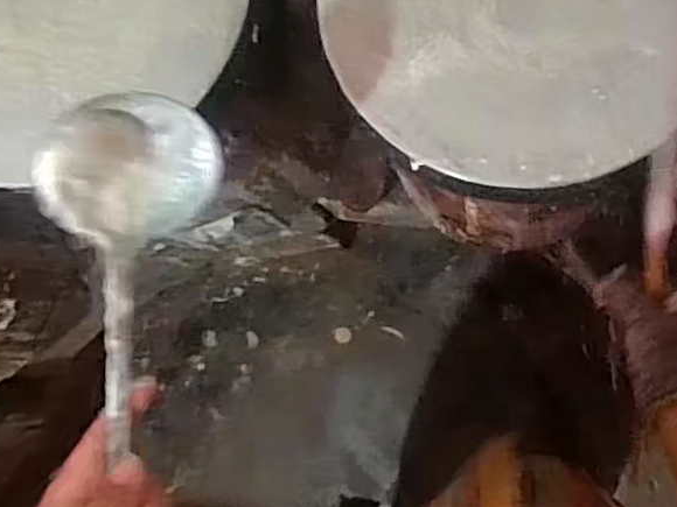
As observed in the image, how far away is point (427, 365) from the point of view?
1.532m

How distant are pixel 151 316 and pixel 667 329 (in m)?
1.225

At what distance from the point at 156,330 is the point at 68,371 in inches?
7.17

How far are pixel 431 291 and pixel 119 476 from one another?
1153 millimetres

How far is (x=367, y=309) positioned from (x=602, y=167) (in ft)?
3.257

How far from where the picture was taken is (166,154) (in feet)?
1.503

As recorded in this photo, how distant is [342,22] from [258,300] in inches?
39.58

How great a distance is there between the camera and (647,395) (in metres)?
0.526

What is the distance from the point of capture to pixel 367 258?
1545 millimetres

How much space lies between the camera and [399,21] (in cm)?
65.0

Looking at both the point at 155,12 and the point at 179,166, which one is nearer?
the point at 179,166

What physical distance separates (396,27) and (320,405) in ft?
3.565

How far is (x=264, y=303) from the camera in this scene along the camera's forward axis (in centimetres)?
160.7

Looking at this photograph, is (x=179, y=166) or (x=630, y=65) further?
(x=630, y=65)

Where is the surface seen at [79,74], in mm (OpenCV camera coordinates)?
(-234, -173, 724)

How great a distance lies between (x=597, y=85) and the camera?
24.19 inches

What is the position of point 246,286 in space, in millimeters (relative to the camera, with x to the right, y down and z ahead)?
(-176, 62, 1606)

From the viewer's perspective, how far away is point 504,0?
632 mm

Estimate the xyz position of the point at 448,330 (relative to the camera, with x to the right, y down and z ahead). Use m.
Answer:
(0.244, 0.159, 1.518)

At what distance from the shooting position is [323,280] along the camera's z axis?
1.580 meters

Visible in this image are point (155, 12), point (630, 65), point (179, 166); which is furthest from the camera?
point (155, 12)

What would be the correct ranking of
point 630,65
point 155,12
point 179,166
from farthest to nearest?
point 155,12
point 630,65
point 179,166
